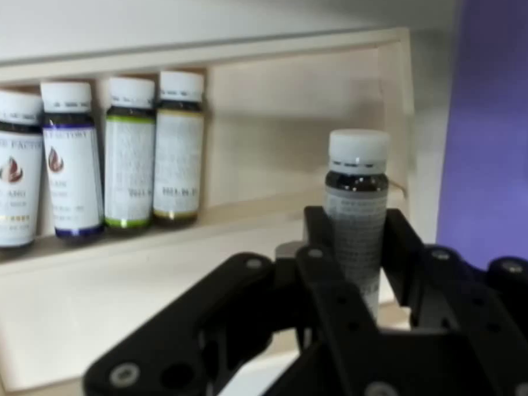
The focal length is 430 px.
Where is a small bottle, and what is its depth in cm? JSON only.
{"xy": [13, 148], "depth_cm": 20.2}
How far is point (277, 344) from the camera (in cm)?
27.7
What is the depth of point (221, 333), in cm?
10.1
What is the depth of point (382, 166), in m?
0.164
